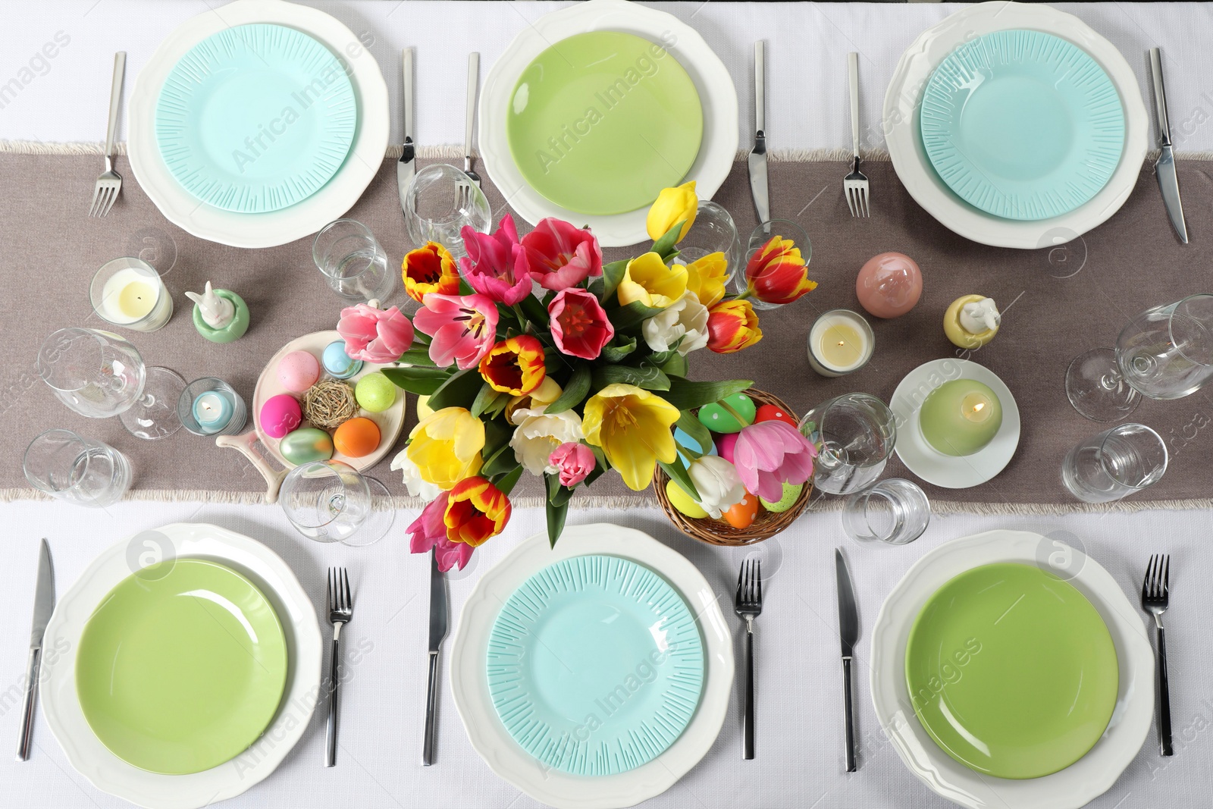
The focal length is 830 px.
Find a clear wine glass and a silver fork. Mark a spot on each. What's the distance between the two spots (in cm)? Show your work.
Clear wine glass: at (111, 381), depth ≈ 83.5 cm
Silver fork: at (1156, 609), depth ≈ 84.4 cm
Gap across the image ≈ 108.6 cm
Depth gap = 84.4 - 83.5 = 0.9 cm
Total distance = √(gap across the image² + depth gap²) = √(108.6² + 0.9²) = 108.6 cm
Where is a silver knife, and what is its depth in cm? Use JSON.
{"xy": [847, 648], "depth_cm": 84.1}
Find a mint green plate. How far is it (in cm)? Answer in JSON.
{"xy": [594, 665], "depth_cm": 83.2}
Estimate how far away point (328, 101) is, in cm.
88.7
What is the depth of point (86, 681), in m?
0.827
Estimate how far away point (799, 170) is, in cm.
90.0
